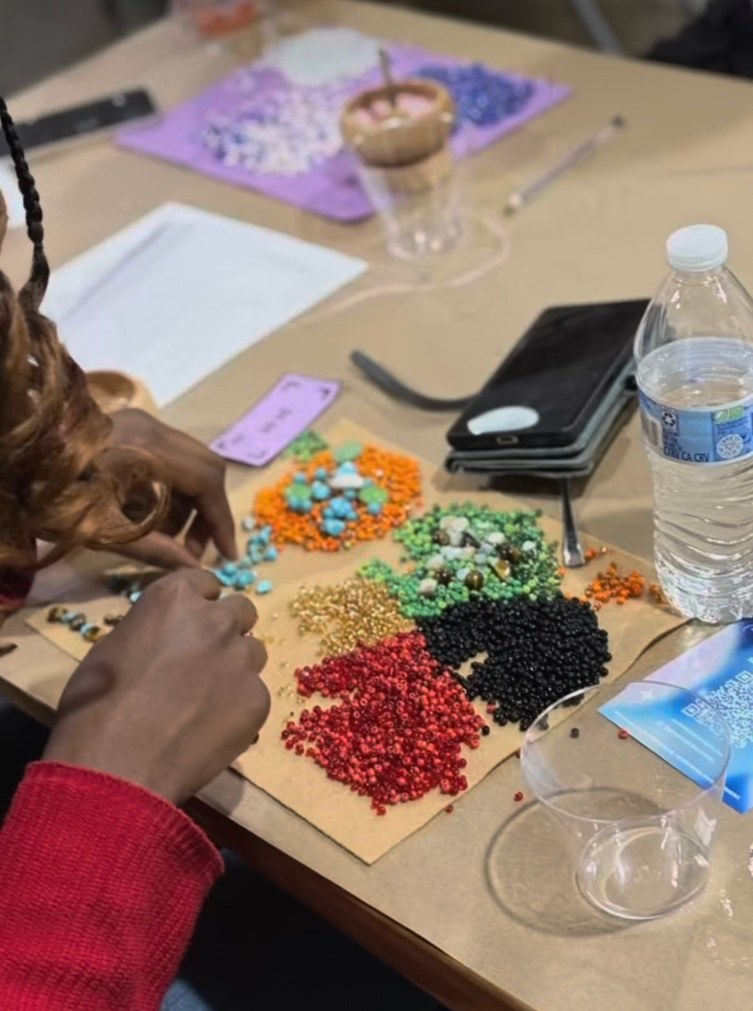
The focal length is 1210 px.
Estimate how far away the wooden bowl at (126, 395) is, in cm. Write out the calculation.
Opposite edges: (86, 372), (157, 413)
Actual size across the view ≈ 7.8 cm
Size in the image = sqrt((157 - 86)^2 + (413 - 372)^2) = 82 px
Distance = focal length * actual size / size in the image = 1210 * 7.8 / 82 = 115.1 cm
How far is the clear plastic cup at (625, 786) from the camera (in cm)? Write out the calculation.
Opposite edges: (633, 682), (633, 921)
Actual size across the view ≈ 15.3 cm
Size in the image = 921 - 682 = 239 px
Distance = focal length * actual size / size in the image = 1210 * 15.3 / 239 = 77.5 cm
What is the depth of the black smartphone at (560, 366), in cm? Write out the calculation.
Opposite edges: (448, 444), (648, 302)
Actual size across the view ≈ 21.5 cm
Size in the image = sqrt((648 - 448)^2 + (444 - 302)^2) = 245 px
Distance = focal length * actual size / size in the image = 1210 * 21.5 / 245 = 106.2 cm
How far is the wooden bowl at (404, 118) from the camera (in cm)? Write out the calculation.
Opposite edges: (340, 123), (454, 123)
Actual size across the view ≈ 13.0 cm
Size in the image = 454 - 340 = 114 px
Distance = focal length * actual size / size in the image = 1210 * 13.0 / 114 = 138.0 cm
